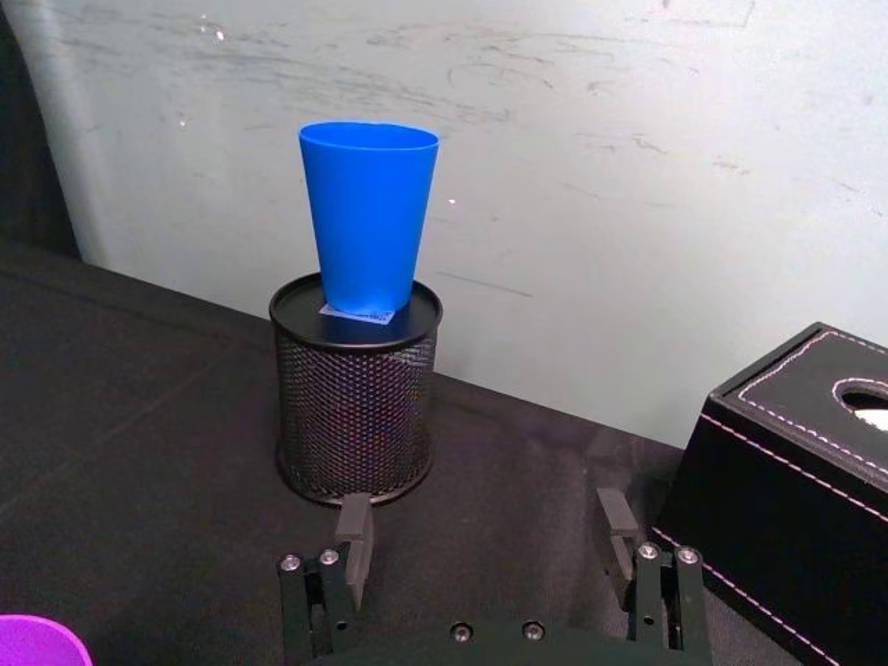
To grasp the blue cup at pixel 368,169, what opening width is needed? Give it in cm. Roughly 5.0 centimetres
